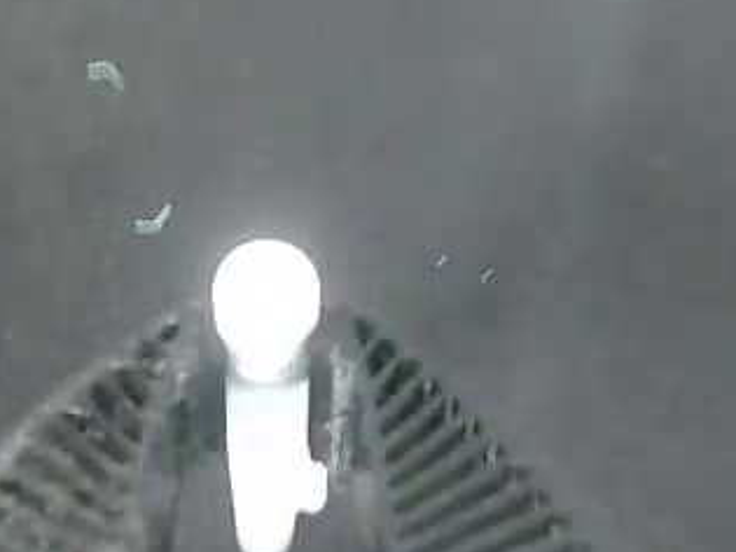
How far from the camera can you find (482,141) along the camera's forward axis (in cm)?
25.1

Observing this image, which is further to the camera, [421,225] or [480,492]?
[421,225]

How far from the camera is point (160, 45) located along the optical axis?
0.240 metres

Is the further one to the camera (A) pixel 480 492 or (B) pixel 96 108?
(B) pixel 96 108

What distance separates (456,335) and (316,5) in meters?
0.084

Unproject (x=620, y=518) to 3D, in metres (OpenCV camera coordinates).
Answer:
(0.059, 0.056, 0.256)

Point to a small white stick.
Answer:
(269, 405)

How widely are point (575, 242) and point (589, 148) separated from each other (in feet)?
0.075

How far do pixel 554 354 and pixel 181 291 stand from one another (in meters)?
0.089

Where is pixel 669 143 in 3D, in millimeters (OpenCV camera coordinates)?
(73, -32, 257)

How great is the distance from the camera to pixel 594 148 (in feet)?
0.836

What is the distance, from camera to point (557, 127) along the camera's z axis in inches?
9.98

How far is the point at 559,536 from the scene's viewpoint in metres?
0.098

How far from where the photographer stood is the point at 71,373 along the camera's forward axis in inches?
9.37

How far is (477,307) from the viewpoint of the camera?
251 mm

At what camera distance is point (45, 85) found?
237mm
